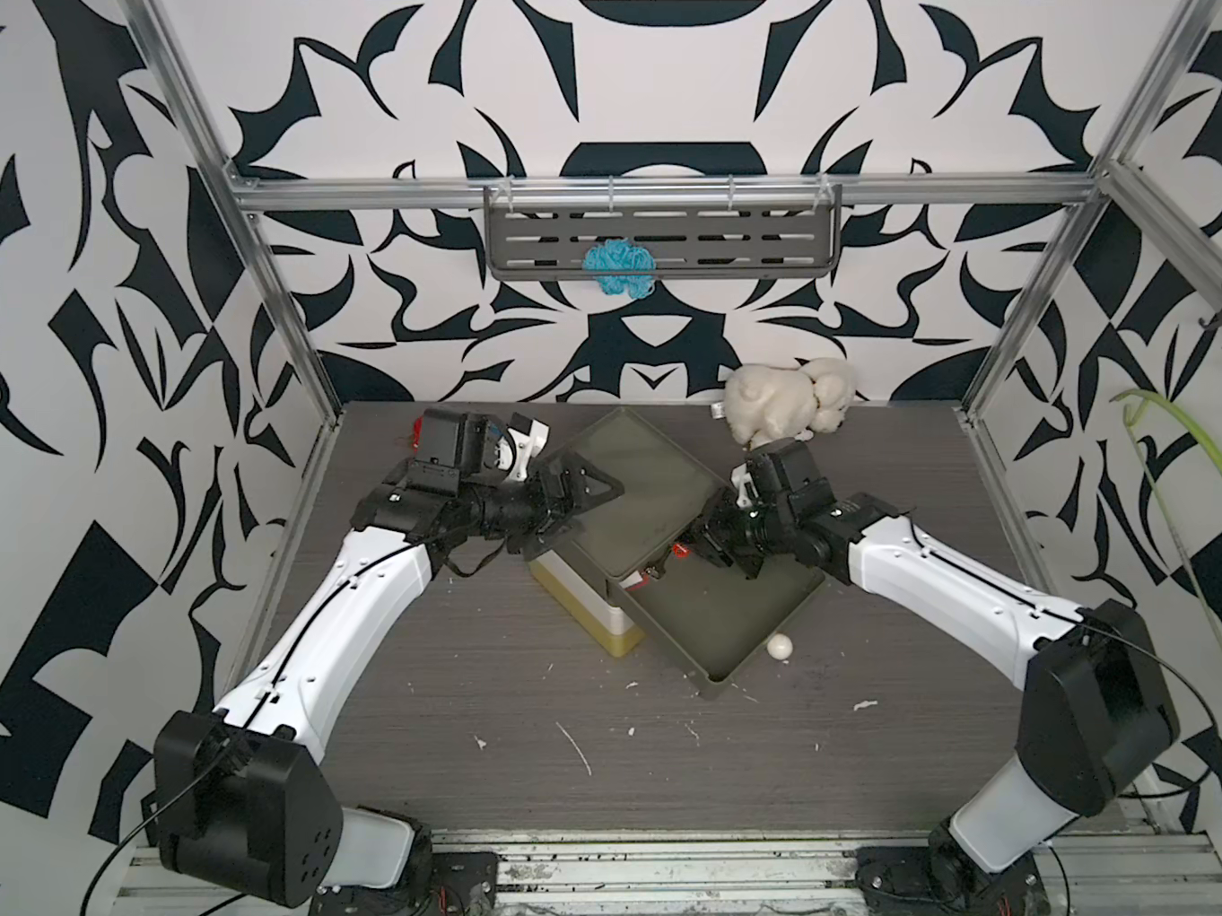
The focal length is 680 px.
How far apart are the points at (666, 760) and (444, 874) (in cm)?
28.1
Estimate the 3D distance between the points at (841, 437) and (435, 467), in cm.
78.7
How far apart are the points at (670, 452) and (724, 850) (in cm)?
47.7
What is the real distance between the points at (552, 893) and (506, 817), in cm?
9.6
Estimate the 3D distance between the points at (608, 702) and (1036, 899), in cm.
52.3
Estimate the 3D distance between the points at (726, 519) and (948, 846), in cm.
38.9
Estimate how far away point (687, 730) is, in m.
0.868
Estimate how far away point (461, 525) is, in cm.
60.7
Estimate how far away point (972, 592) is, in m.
0.528
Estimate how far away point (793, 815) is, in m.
0.807
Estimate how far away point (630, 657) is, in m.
0.924
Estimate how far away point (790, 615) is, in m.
0.757
